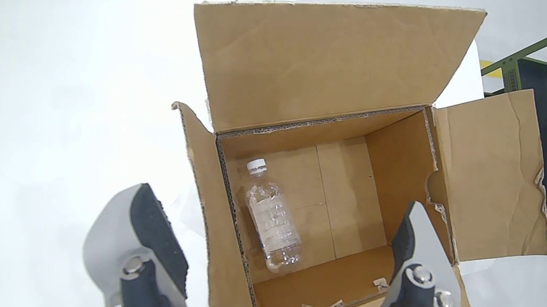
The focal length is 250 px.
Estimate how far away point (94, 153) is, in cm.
37.8
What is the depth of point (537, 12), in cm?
169.1
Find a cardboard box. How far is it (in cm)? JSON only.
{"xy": [331, 92], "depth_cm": 27.7}
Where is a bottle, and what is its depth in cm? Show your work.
Location: (273, 220)
Opposite edges: (253, 160), (288, 268)
Size in the image = √((288 - 253)² + (268 - 160)²) = 114 px
True size ≈ 18.5 cm
Depth = focal length × true size / size in the image = 250 × 18.5 / 114 = 40.6 cm
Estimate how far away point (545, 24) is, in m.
1.710
